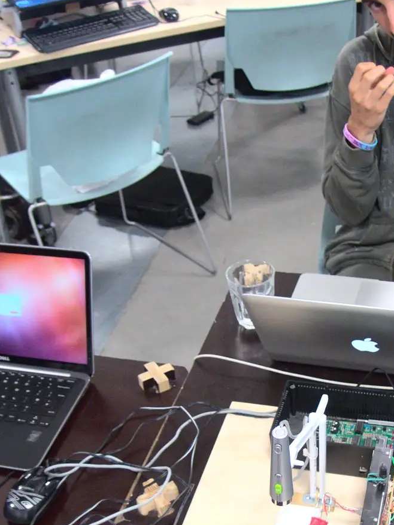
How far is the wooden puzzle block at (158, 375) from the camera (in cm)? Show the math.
Opposite edges: (137, 377), (175, 377)
True span ~ 6.5 cm
Span in pixels = 175 - 137 = 38 px
Focal length ~ 710 px
Distance from the camera = focal length * true span / span in pixels = 710 * 6.5 / 38 = 121.4 cm
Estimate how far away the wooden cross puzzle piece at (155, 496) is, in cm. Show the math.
Opposite edges: (136, 498), (177, 498)
True span ~ 5.8 cm
Span in pixels = 177 - 136 = 41 px
Distance from the camera = focal length * true span / span in pixels = 710 * 5.8 / 41 = 100.4 cm
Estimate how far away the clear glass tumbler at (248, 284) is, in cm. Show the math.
Opposite edges: (249, 261), (249, 331)
True span ~ 12.9 cm
Span in pixels = 331 - 261 = 70 px
Distance from the camera = focal length * true span / span in pixels = 710 * 12.9 / 70 = 130.8 cm
